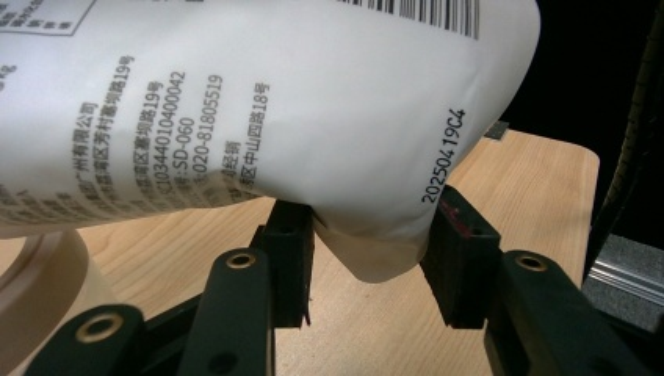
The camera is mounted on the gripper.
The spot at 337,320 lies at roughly 176 millimetres from the camera.
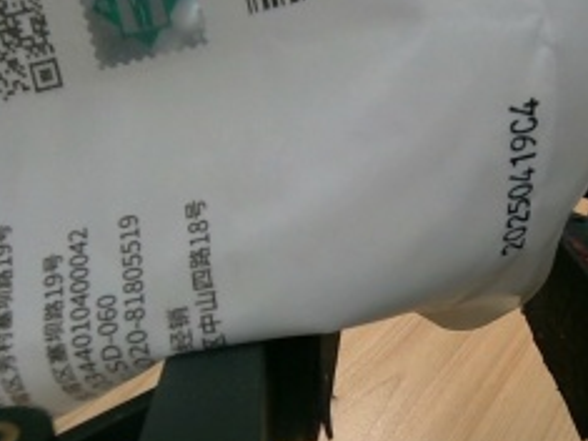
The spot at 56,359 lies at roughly 71 millimetres from the camera.
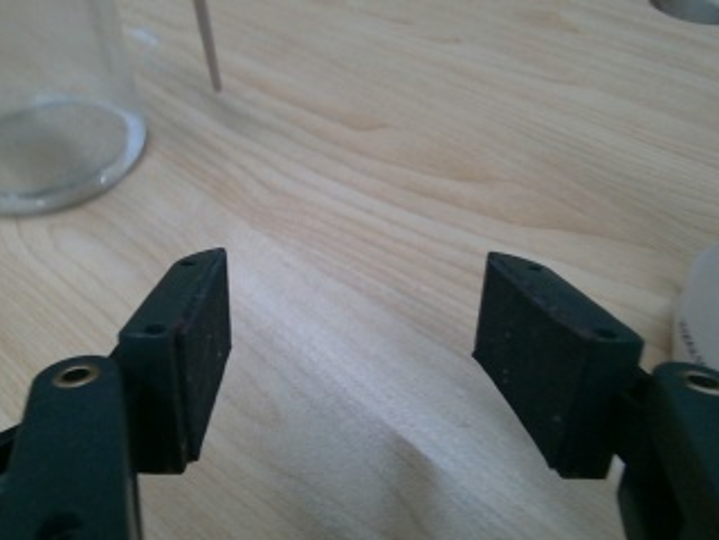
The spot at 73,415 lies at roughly 55 millimetres from the camera.
